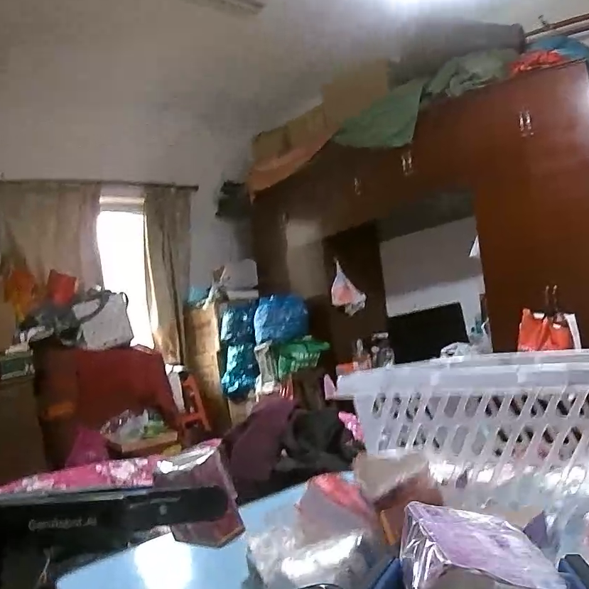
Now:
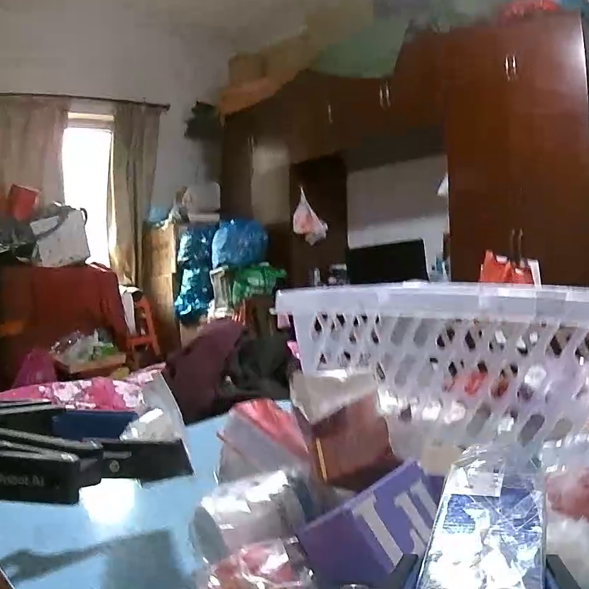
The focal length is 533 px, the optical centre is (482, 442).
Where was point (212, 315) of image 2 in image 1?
[259, 390]
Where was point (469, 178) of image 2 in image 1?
[499, 238]
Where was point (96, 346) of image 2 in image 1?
[147, 425]
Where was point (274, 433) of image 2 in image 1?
[345, 503]
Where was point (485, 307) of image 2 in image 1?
[523, 381]
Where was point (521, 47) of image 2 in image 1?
[532, 103]
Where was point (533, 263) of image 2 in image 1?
[570, 316]
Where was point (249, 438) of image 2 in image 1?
[322, 509]
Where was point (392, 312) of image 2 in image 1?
[443, 392]
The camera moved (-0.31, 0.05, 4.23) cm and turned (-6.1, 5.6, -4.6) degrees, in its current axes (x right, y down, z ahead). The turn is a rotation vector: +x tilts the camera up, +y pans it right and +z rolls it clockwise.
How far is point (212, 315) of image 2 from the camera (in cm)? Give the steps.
Match in image 1: (259, 390)
Lens distortion: too large to triangulate
Depth ≈ 297.6 cm
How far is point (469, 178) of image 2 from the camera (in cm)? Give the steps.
Match in image 1: (499, 238)
Lens distortion: too large to triangulate
Depth ≈ 249.1 cm
